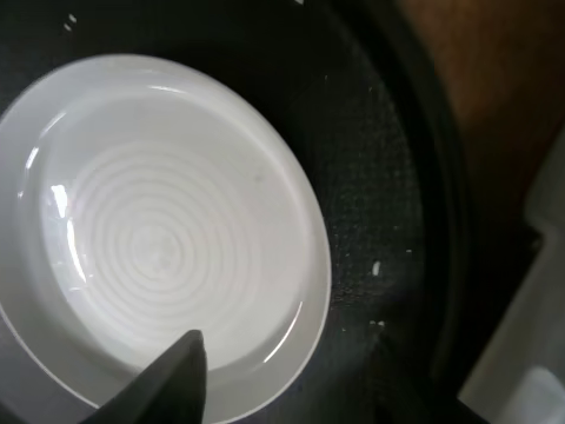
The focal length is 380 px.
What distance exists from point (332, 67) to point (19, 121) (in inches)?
6.25

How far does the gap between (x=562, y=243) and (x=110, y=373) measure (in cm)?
23.8

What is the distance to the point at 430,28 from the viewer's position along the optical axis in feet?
0.52

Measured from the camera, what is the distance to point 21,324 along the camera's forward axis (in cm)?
22.5

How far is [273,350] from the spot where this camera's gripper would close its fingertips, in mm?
112

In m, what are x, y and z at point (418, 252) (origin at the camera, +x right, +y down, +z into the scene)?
(0.062, 0.018, 0.174)

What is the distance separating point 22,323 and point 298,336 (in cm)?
16.6

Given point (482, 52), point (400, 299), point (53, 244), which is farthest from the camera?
point (53, 244)

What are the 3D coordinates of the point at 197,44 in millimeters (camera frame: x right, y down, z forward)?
(-39, -77, 175)

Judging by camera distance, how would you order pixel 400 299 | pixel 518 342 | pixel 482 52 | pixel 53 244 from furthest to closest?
pixel 53 244
pixel 400 299
pixel 482 52
pixel 518 342

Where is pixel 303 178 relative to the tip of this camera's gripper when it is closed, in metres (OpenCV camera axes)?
(0.010, -0.050, 0.081)

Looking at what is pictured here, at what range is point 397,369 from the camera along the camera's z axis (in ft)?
0.24

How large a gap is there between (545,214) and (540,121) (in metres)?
0.04

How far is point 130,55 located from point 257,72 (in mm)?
64

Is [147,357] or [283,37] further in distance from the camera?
[147,357]

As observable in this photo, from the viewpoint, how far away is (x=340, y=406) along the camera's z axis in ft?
0.66

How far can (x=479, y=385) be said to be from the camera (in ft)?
0.47

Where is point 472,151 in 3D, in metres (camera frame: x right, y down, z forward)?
(0.081, -0.026, 0.163)

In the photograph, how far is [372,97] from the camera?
16.4cm

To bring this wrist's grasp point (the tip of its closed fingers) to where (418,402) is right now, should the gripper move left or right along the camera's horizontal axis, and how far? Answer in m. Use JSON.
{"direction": "right", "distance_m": 0.023}

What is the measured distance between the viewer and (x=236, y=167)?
0.600 feet

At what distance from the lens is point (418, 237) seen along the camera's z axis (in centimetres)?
17.2

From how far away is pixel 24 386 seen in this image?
24.5 cm

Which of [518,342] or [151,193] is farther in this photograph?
[151,193]

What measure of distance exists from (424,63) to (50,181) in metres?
0.19

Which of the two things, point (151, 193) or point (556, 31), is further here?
point (151, 193)

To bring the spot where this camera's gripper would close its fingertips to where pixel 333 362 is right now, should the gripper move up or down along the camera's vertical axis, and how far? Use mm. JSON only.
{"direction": "down", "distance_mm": 42}
